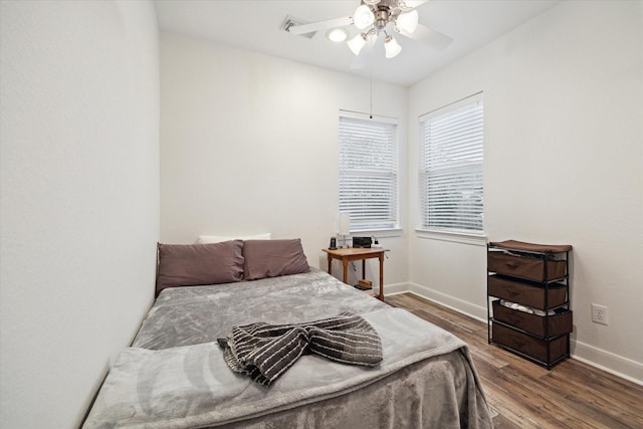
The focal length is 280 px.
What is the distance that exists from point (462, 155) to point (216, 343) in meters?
3.02

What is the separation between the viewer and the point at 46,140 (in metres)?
0.62

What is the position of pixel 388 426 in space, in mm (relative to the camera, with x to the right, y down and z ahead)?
(227, 719, 943)

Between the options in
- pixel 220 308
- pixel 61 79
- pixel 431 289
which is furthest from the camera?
pixel 431 289

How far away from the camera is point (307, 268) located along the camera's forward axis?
2.59 m

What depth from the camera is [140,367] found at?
0.96m

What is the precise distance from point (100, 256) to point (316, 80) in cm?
289

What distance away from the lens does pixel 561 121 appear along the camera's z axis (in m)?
2.21

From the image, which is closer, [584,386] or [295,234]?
[584,386]

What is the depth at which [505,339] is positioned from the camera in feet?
7.29

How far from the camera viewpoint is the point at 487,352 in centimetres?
221

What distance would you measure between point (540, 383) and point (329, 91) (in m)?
3.21

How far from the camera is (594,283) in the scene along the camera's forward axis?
2.02 metres

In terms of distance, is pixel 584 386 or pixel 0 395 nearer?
pixel 0 395

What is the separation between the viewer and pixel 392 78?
352cm

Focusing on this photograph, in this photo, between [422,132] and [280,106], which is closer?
[280,106]

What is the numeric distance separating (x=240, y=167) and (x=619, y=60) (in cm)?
306

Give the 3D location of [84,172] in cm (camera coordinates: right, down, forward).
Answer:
(-69, -12, 81)

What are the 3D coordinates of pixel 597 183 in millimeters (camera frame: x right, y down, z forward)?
(1992, -225, 2008)

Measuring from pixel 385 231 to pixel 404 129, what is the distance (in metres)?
1.41

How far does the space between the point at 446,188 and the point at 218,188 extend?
256 cm

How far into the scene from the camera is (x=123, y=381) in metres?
0.87

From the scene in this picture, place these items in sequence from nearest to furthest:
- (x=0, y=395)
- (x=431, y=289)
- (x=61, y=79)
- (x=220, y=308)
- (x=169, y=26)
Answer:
(x=0, y=395) < (x=61, y=79) < (x=220, y=308) < (x=169, y=26) < (x=431, y=289)
